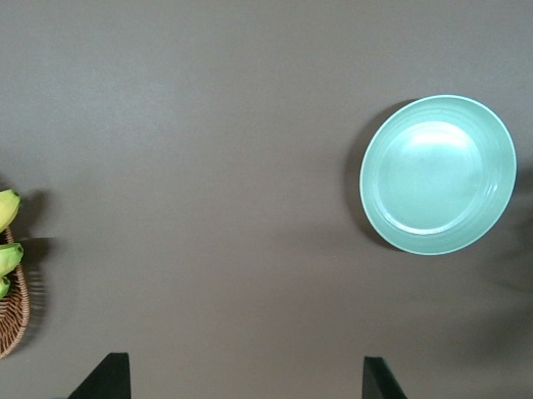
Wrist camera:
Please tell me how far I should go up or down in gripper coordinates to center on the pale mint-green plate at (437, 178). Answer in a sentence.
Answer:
Move the gripper 97 mm up.
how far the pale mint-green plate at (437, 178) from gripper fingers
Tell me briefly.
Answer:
roughly 431 mm
